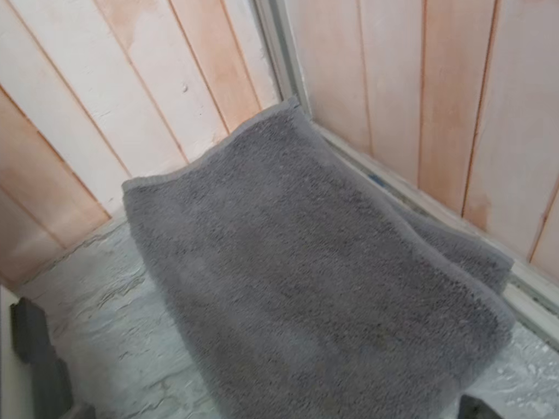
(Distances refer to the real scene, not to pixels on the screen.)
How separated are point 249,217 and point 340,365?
0.463ft

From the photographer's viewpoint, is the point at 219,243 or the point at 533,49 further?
the point at 219,243

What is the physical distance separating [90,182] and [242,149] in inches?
7.87

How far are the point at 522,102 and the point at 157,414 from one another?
33.5 centimetres

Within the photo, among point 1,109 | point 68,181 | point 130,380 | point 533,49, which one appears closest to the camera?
point 533,49

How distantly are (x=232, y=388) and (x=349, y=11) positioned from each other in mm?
316

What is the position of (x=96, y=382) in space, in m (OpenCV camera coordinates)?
(-0.155, 0.137, 0.306)

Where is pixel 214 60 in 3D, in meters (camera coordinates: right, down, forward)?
(-0.081, -0.170, 0.448)

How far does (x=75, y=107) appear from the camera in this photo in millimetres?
393

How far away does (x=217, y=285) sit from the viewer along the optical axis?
11.34 inches

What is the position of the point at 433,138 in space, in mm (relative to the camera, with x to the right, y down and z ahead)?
(141, -62, 342)

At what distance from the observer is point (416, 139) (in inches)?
14.30

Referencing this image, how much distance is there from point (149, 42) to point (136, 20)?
2.4cm

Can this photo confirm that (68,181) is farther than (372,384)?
Yes

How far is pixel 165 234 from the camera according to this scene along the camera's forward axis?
32.5cm

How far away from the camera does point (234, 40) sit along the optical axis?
1.472 feet

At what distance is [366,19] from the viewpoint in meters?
0.330

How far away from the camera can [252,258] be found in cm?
30.0

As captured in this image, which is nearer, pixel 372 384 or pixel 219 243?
pixel 372 384

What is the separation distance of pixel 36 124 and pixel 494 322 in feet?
1.457

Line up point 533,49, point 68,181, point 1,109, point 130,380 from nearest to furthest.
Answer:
point 533,49 < point 130,380 < point 1,109 < point 68,181

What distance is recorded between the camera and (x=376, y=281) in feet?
0.890

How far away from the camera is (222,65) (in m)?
0.455
